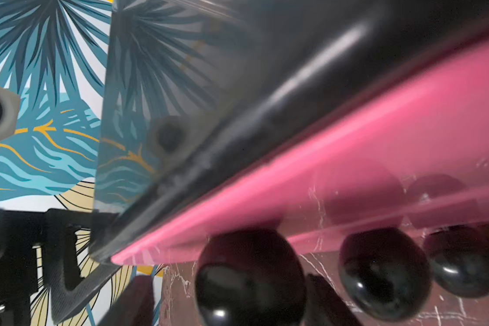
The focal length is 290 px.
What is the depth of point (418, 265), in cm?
10.2
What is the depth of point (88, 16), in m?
0.63
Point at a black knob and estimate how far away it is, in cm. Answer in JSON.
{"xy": [249, 277], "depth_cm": 7.2}
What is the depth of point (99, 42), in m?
0.63
